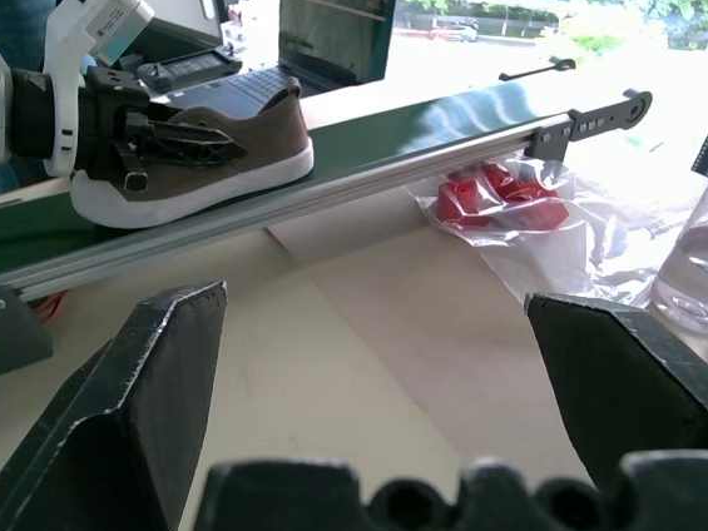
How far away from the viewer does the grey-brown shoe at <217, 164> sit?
Around 12.6 inches.

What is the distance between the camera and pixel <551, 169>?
Around 16.2 inches.

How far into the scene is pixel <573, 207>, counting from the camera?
Around 15.9 inches.

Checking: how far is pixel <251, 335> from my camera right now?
Around 13.1 inches.

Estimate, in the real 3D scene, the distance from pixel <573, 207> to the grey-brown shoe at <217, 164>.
Around 10.9 inches.

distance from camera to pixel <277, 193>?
Around 13.8 inches.

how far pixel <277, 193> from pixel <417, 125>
Around 5.7 inches.

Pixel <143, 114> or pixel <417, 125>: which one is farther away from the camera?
Pixel <417, 125>.

